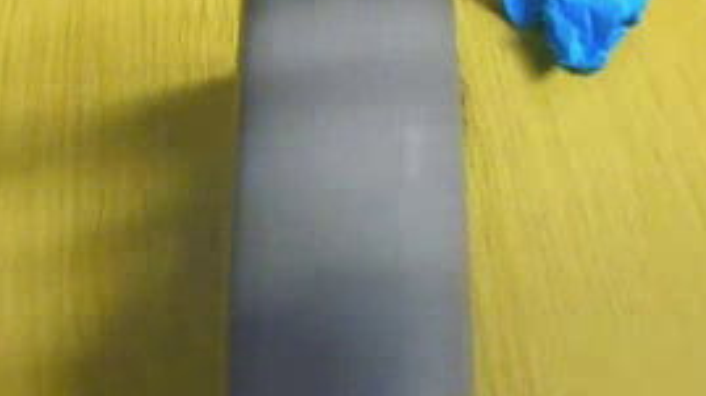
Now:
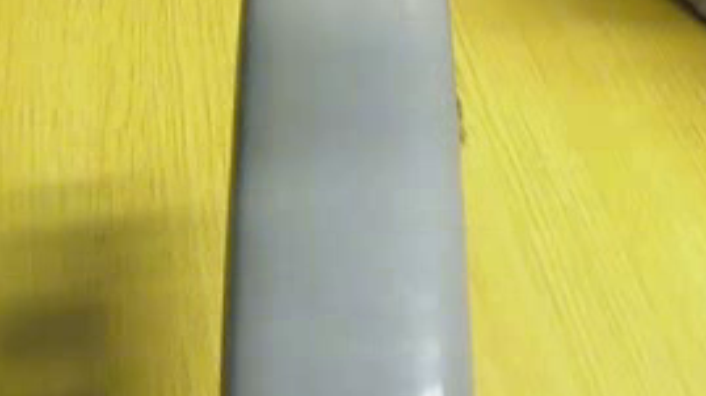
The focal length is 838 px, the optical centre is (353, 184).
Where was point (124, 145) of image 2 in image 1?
hidden
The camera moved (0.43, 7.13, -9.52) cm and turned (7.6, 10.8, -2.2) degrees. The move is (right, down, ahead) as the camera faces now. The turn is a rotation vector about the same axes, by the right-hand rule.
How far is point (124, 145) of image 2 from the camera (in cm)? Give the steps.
Match in image 1: hidden, so can't triangulate
Depth ≈ 35.0 cm
